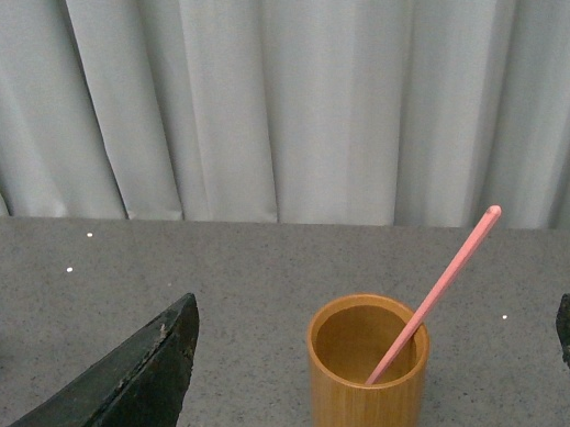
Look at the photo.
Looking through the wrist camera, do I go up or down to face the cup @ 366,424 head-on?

down

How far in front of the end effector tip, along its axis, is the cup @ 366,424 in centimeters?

9.4

